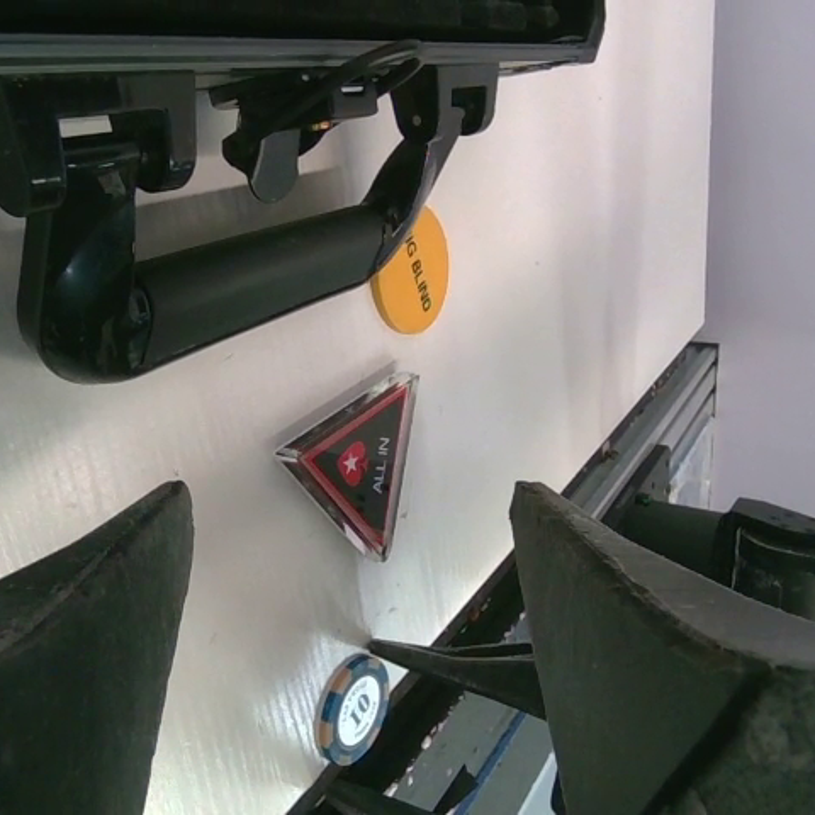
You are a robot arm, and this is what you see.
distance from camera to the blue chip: 27.0 cm
